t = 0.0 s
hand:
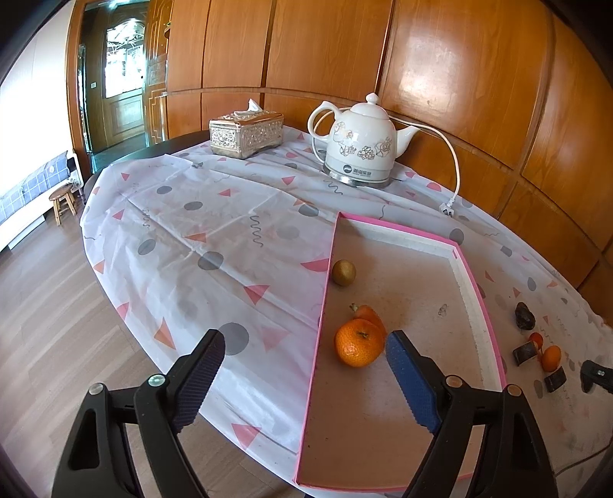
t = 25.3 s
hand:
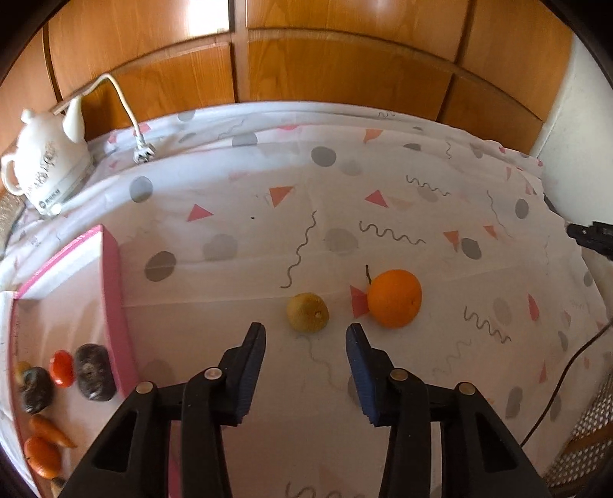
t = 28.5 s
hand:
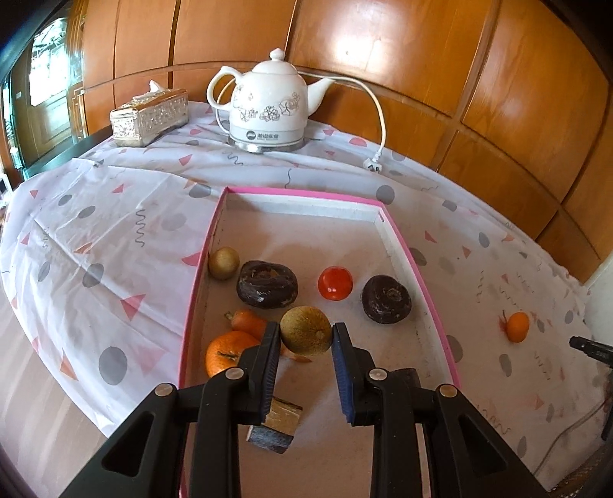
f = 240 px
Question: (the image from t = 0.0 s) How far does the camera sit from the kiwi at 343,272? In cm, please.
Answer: 23.3 centimeters.

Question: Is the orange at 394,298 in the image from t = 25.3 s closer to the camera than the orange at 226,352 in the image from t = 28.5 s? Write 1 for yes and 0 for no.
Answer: 0

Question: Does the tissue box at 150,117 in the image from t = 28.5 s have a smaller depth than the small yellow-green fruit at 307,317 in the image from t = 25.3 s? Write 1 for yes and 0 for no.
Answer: 0

